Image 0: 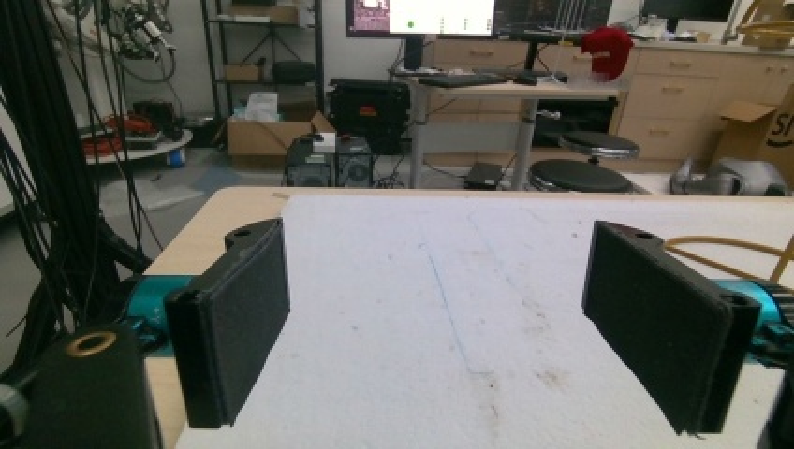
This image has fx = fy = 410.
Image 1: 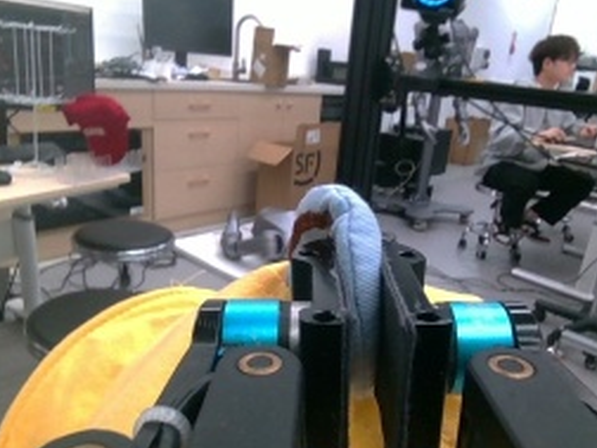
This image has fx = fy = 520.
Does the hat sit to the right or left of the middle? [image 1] Left.
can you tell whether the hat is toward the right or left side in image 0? Right.
